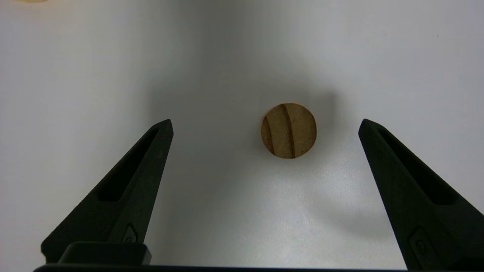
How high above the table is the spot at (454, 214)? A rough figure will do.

4 in

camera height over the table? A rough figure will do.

7 in

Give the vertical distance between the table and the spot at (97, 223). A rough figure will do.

4 in

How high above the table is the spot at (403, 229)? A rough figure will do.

3 in

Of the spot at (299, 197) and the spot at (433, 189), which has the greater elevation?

the spot at (433, 189)

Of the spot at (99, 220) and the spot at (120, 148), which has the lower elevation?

the spot at (120, 148)

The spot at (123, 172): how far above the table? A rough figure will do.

3 in

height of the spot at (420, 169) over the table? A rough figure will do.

3 in

